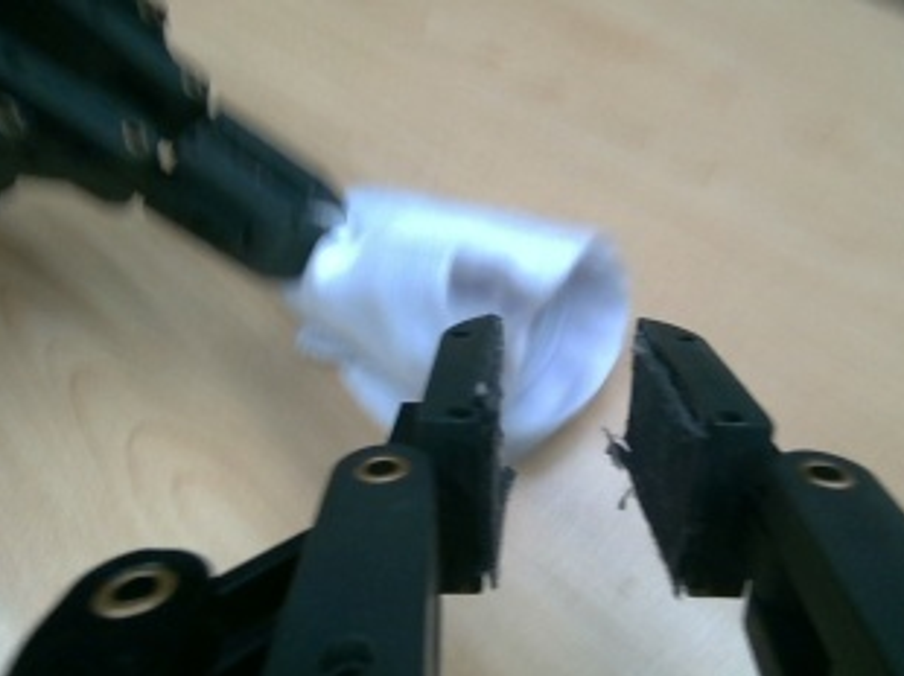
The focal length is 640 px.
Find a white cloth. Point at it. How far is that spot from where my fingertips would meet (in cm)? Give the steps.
Where the fingertips would meet: at (565, 386), depth: about 11.2 cm
White cloth: at (427, 260), depth: about 15.6 cm
Forward = object depth - fingertip depth = 15.6 - 11.2 = 4.4 cm
Right of the fingertips: about -3.0 cm
Down from the fingertips: about -2.8 cm
Straight-line distance = sqrt(forward^2 + right^2 + down^2) = sqrt(4.4^2 + (-3.0)^2 + (-2.8)^2) = 6.0 cm
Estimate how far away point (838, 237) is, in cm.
26.4
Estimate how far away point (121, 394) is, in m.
0.19
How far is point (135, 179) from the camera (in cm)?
14.2
